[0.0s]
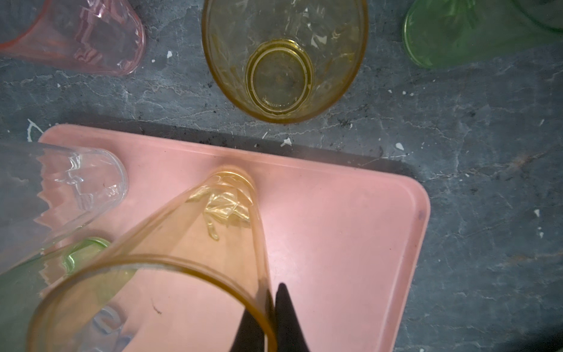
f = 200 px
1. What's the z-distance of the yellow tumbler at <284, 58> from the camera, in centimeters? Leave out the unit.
18.7
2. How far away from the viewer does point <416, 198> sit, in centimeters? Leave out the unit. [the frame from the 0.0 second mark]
20.8
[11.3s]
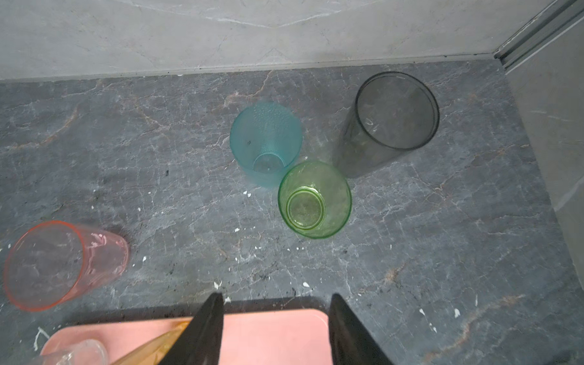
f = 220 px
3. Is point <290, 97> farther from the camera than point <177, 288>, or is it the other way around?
point <290, 97>
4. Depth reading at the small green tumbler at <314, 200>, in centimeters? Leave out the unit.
34.0
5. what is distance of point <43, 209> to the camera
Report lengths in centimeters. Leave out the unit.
30.4
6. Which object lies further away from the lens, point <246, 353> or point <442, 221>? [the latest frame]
point <442, 221>
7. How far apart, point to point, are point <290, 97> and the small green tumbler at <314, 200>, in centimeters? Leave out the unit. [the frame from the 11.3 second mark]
17.3
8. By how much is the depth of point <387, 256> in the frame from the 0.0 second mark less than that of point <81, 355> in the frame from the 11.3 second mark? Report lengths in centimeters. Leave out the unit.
3.8
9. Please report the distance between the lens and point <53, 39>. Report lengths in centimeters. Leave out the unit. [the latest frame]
30.9
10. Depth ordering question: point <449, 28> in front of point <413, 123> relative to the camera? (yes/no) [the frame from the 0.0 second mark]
Yes.
